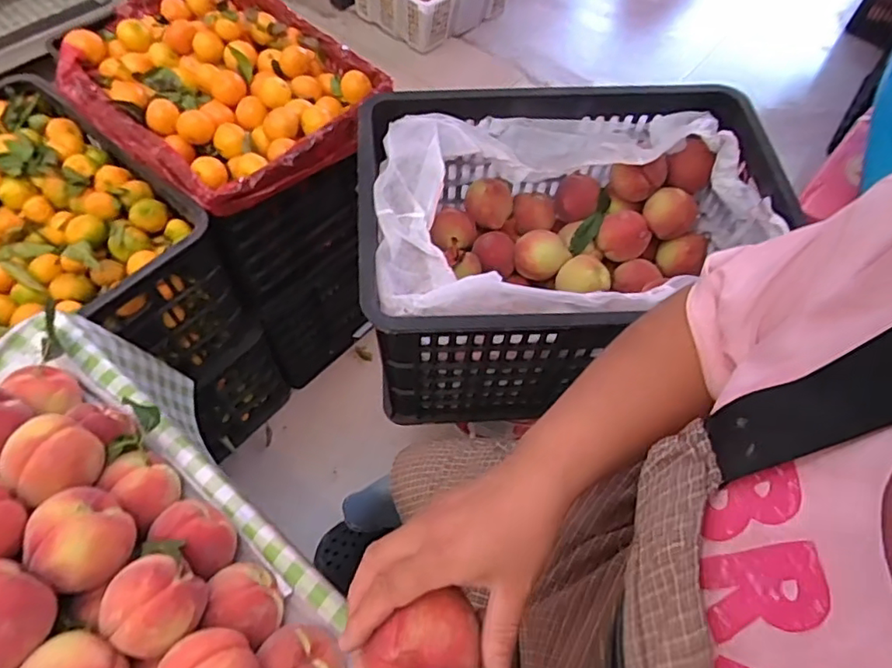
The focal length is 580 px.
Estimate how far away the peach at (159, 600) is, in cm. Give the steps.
Edge pixels: (110, 643), (188, 566)
Real size ≈ 8.0 cm
Apparent size = √((188 − 110)² + (643 − 566)²) = 110 px
Distance = focal length × real size ÷ apparent size = 580 × 8.0 ÷ 110 = 42.2 cm
